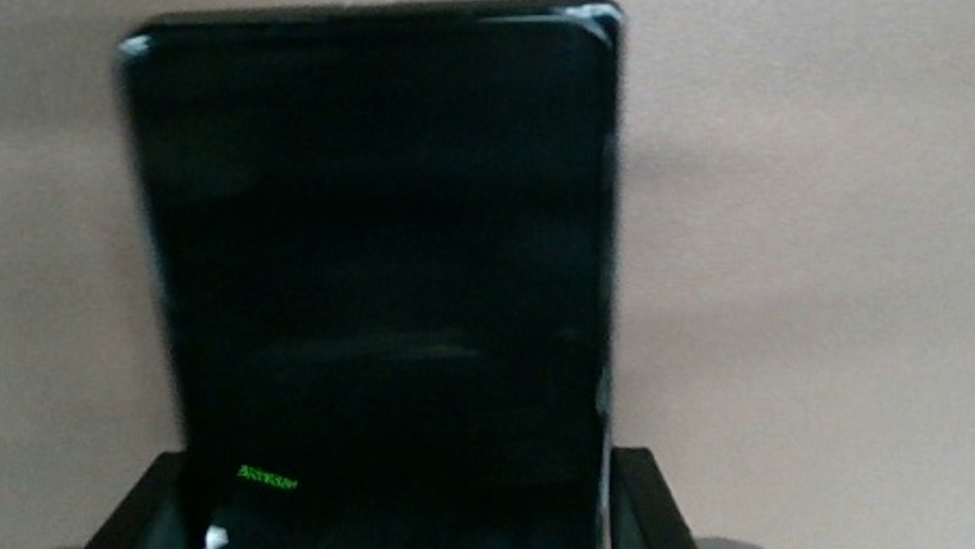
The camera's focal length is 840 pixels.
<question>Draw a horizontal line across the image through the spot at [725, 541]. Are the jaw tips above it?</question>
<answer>Yes</answer>
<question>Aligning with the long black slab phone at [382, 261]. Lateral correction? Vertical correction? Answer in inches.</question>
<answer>Left: 0.1 inches, up: 2.0 inches</answer>
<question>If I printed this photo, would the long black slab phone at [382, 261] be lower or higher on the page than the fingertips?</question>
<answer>Higher</answer>
